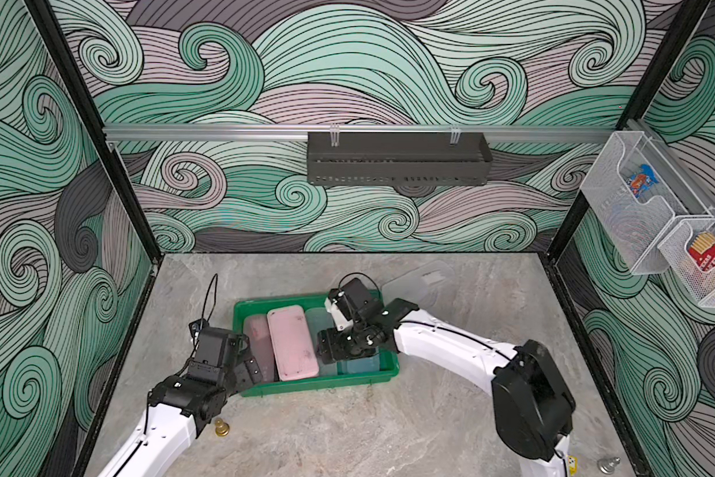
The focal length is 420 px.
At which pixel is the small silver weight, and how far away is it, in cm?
(605, 465), 83.1 cm
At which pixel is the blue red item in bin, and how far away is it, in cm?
(639, 183), 85.6 cm
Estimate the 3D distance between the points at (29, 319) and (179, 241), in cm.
52.5
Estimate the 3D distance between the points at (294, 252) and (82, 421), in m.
0.684
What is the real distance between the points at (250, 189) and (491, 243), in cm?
72.6
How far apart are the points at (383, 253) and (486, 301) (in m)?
0.324
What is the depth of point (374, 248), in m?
1.257
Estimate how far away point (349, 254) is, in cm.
125.0
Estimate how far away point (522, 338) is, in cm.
105.4
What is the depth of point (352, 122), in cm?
97.6
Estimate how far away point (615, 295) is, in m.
1.017
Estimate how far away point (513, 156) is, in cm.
103.6
